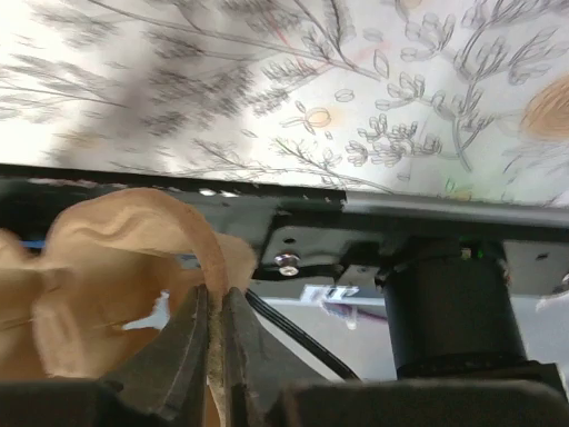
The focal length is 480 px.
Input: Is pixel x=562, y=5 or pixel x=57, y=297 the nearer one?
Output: Pixel x=562, y=5.
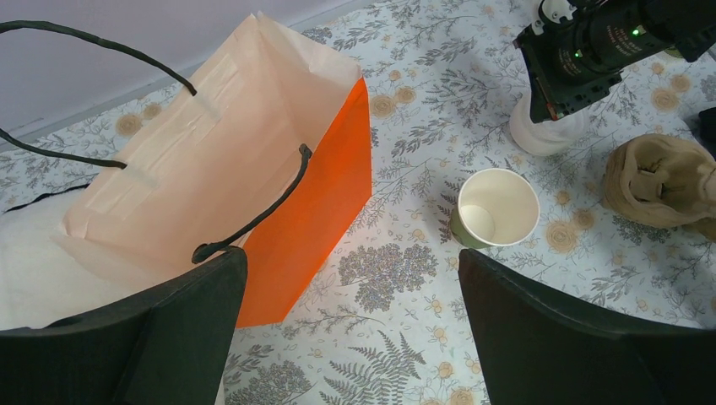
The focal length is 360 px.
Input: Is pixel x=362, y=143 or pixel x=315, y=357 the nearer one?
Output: Pixel x=362, y=143.
